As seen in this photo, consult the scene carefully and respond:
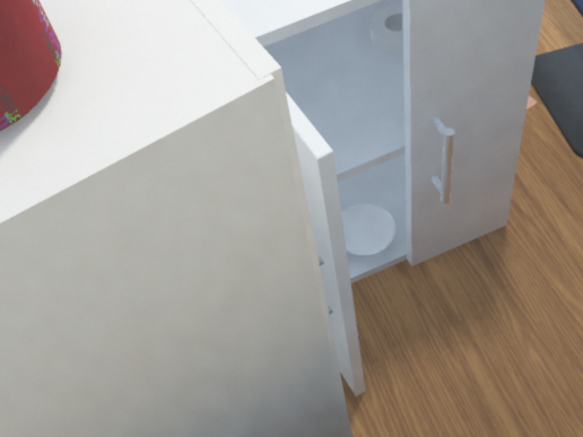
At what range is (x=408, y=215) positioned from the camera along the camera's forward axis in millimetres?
979

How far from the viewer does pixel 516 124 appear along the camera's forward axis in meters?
0.909

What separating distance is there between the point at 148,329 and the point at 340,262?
1.001 feet

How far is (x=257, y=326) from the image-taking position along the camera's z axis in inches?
19.84

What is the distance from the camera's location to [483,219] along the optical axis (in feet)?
3.438

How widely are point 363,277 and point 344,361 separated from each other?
0.558 feet

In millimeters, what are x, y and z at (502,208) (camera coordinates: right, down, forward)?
(282, -14, 1045)

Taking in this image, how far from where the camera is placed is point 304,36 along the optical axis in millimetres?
1003

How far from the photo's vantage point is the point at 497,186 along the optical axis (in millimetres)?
998

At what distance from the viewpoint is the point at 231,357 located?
514mm

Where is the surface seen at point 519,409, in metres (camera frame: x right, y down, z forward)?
(0.274, 0.230, 0.942)

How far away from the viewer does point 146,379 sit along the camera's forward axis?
477mm
